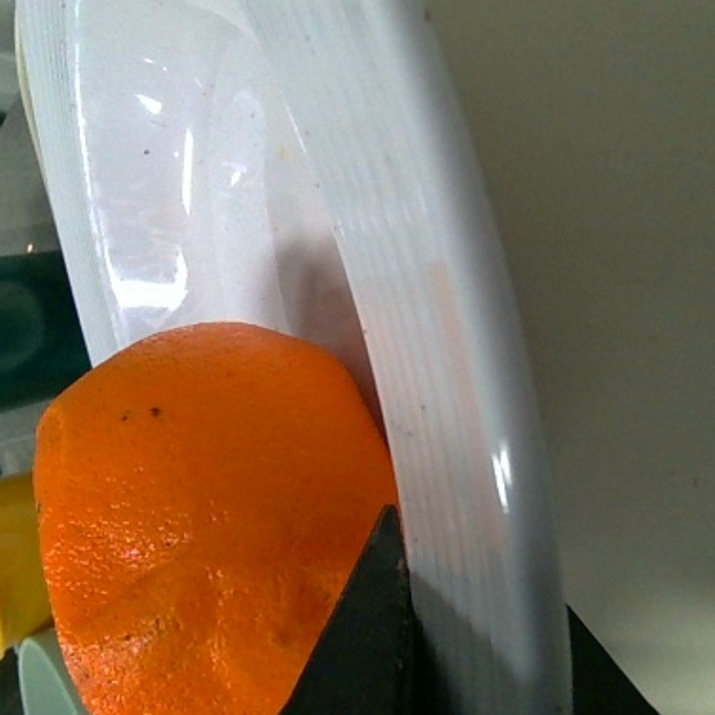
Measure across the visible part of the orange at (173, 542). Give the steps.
True size ≈ 6.8 cm
Opposite edges: (85, 703), (287, 336)
Size in pixels = √((287 - 85)² + (703 - 336)²) = 419 px
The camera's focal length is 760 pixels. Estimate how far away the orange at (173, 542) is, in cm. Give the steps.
Distance from the camera = focal length · true size / size in pixels = 760 · 6.8 / 419 = 12.3 cm
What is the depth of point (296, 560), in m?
0.107
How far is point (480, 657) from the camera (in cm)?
6.6
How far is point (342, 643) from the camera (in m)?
0.074
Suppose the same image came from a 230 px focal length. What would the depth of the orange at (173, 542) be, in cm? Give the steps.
Distance from the camera = focal length · true size / size in pixels = 230 · 6.8 / 419 = 3.7 cm
